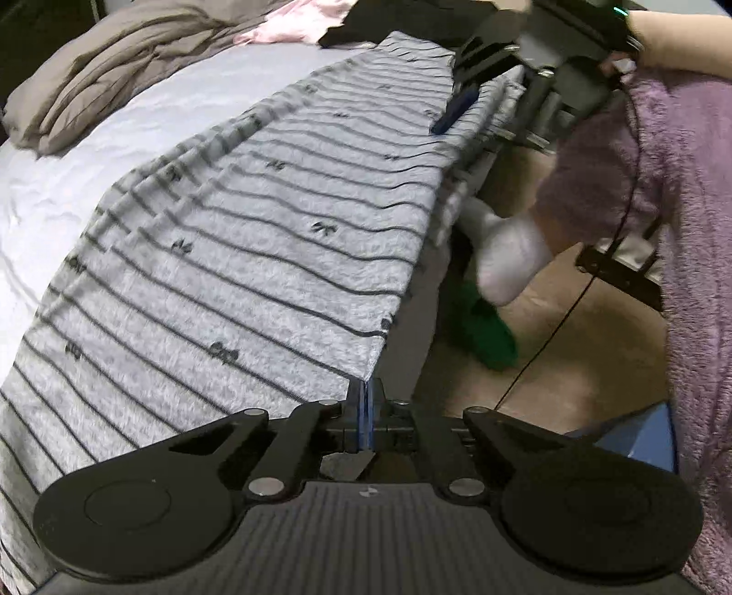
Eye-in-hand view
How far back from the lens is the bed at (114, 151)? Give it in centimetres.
Roughly 35.8 centimetres from the viewpoint.
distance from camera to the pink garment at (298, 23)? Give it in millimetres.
Its depth is about 596 millimetres.
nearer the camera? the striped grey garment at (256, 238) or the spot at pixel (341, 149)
The striped grey garment at (256, 238), it seems.
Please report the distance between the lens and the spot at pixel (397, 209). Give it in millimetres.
Looks like 252 millimetres.
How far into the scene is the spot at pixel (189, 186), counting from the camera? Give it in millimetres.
Roughly 254 millimetres from the viewpoint.
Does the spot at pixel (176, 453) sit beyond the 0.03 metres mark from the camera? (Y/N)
Y
